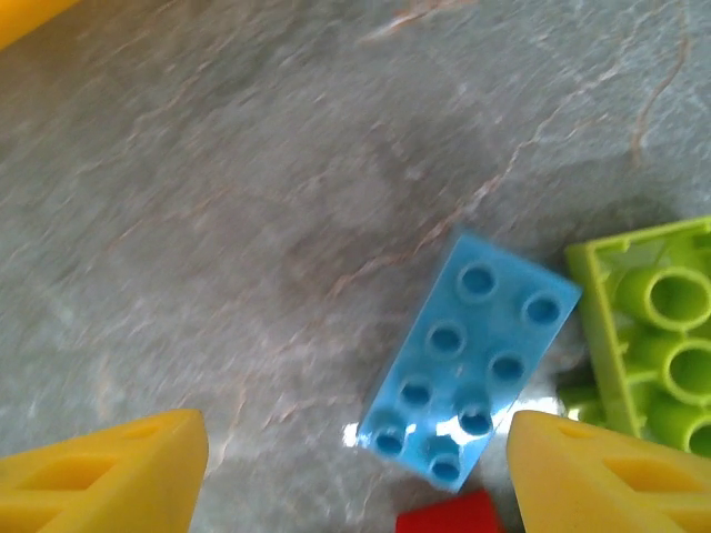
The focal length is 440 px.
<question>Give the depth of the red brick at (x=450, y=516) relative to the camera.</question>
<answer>13.5 cm.</answer>
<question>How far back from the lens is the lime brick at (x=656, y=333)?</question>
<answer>10.3 cm.</answer>
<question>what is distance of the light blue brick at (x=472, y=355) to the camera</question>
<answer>10.6 cm.</answer>
